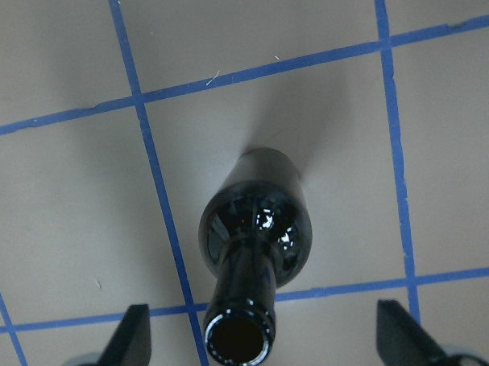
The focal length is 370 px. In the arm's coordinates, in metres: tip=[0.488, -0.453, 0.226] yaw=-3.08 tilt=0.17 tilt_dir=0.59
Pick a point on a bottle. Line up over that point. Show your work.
Bottle: pixel (255, 228)
Where the gripper would land: (261, 310)
Error right in the image ≈ -0.007 m
Error up in the image ≈ 0.019 m
Image right, in the arm's axes = (cos(yaw), sin(yaw)) = (cos(-3.08), sin(-3.08)) = (-0.998, -0.062)
Image up, in the arm's axes = (-sin(yaw), cos(yaw)) = (0.062, -0.998)
Move = error right × image right + error up × image up = -0.007 × (-0.998, -0.062) + 0.019 × (0.062, -0.998) = (0.008, -0.019) m
Goal = tip + move = (0.488, -0.453) + (0.008, -0.019) = (0.496, -0.472) m
Distance to move = √(0.008² + (-0.019)²) = 0.021 m
Already lined up (within 0.02 m)? 0.021 ≥ 0.02, so no
